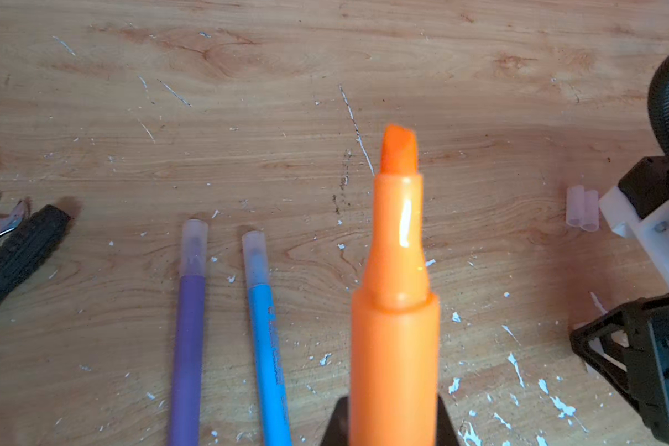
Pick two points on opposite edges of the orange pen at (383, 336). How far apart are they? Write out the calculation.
Physical size ≈ 1.4 cm
Opposite edges: (351, 335), (438, 338)
Apparent size = √((438 - 351)² + (338 - 335)²) = 87 px
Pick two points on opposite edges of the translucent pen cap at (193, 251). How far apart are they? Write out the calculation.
Physical size ≈ 3.6 cm
Opposite edges: (192, 275), (195, 219)
Apparent size = √((195 - 192)² + (275 - 219)²) = 56 px
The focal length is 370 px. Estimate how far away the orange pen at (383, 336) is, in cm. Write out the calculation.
Depth = focal length · physical size / apparent size = 370 · 1.4 / 87 = 6.0 cm
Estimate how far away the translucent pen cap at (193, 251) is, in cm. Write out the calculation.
Depth = focal length · physical size / apparent size = 370 · 3.6 / 56 = 23.8 cm
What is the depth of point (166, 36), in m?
0.32
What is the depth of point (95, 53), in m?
0.30
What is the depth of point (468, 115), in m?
0.38
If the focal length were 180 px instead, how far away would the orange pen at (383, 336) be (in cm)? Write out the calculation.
Depth = focal length · physical size / apparent size = 180 · 1.4 / 87 = 2.9 cm
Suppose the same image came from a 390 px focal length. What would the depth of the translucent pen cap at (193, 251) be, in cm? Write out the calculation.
Depth = focal length · physical size / apparent size = 390 · 3.6 / 56 = 25.1 cm
